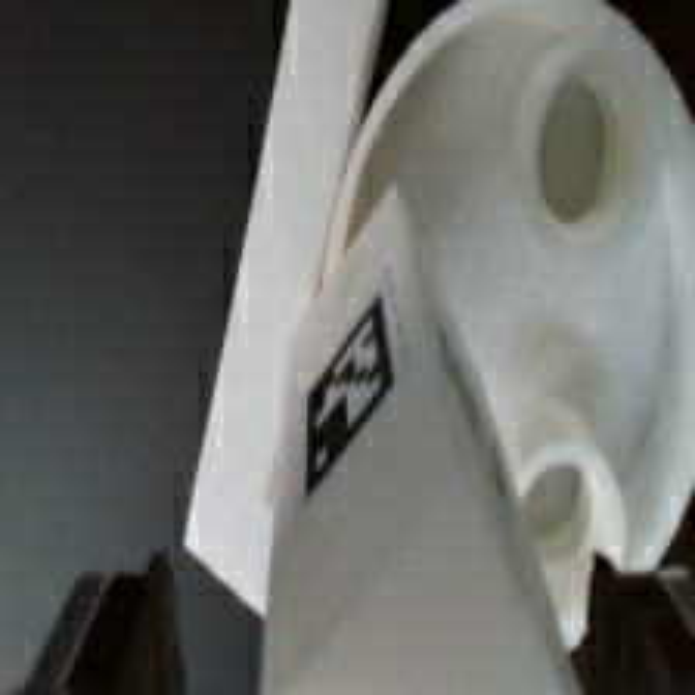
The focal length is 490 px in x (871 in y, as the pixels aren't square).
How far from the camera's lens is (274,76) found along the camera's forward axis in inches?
6.08

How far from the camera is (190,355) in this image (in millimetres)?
172

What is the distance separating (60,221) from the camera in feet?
0.56

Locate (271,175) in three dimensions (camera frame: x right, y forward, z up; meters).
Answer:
(-0.021, 0.130, 0.025)

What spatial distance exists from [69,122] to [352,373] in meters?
0.13

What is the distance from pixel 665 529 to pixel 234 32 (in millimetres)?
148

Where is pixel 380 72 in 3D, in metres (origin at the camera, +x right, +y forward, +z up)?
(0.008, 0.150, 0.046)

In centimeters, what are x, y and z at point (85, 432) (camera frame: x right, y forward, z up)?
(-9.8, 18.1, -1.9)

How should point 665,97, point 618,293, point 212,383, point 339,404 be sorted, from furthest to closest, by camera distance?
point 212,383, point 618,293, point 665,97, point 339,404

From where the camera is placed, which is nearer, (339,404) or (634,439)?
(339,404)

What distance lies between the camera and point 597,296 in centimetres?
14.7

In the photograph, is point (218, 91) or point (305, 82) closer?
point (305, 82)

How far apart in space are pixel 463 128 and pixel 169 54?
0.09 metres

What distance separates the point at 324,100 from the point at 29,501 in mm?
150

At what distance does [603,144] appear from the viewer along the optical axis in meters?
0.14

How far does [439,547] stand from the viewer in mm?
62

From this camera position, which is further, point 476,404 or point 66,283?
point 66,283

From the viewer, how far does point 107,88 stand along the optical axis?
6.36 inches

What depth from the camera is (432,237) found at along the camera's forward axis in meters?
0.15

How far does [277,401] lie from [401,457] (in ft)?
0.24

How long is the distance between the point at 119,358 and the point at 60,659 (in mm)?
120

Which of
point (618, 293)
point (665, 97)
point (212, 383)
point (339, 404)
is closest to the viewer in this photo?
point (339, 404)

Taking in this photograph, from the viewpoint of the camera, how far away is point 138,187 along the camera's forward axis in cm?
16.5
